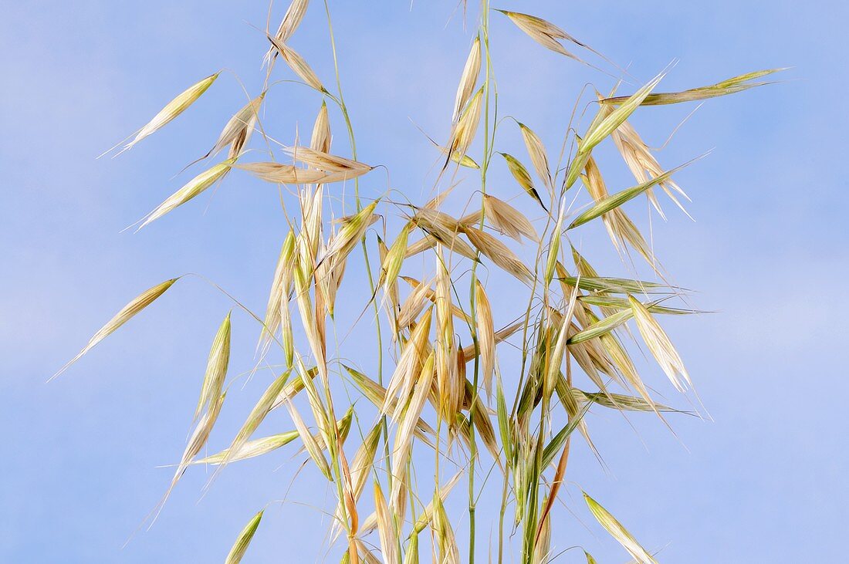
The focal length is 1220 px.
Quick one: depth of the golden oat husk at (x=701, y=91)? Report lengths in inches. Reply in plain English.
The golden oat husk at (x=701, y=91) is at a depth of 10.7 inches.

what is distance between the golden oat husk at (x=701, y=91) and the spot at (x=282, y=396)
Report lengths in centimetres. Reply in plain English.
The estimated distance from the spot at (x=282, y=396) to the golden oat husk at (x=701, y=91) is 11.9 centimetres.

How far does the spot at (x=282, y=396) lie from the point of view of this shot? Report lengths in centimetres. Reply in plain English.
The spot at (x=282, y=396) sits 28.9 centimetres from the camera.

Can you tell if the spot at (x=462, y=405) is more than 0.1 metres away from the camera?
Yes

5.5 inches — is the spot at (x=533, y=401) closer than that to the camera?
No

